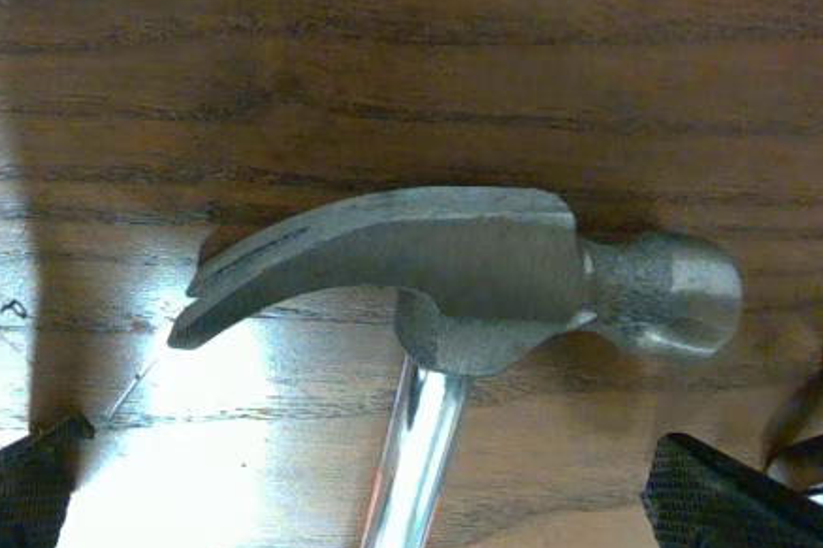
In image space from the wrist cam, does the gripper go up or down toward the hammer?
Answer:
Up
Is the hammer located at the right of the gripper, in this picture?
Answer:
Yes
